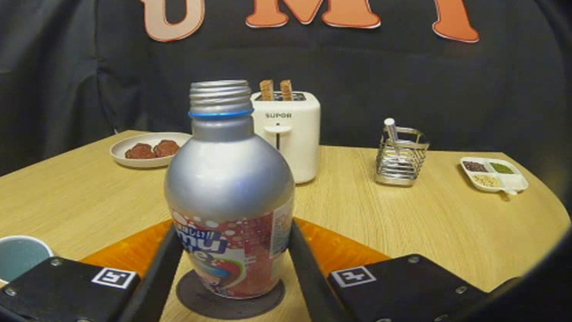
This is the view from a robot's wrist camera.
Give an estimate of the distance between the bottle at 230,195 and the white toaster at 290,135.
0.310 m

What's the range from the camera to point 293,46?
0.634 m

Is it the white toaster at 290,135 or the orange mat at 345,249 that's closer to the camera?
the orange mat

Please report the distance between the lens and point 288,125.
0.394 m

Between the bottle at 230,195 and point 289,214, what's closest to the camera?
the bottle at 230,195

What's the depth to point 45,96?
0.535 m

